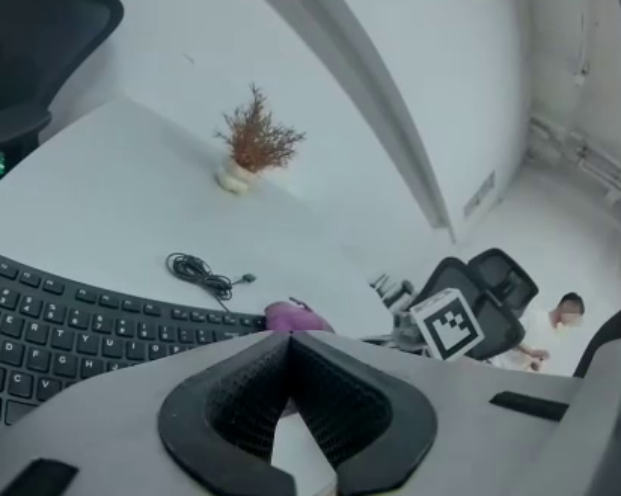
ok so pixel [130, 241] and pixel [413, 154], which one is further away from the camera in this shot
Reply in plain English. I'd go with pixel [413, 154].
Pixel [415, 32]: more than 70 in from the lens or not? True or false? false
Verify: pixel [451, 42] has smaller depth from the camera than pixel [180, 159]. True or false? false
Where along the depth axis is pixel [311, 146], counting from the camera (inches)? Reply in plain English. Around 41.4 in.
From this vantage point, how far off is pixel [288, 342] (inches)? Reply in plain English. Depth: 4.2 in.
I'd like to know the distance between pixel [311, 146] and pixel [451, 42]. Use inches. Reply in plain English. roughly 36.8 in
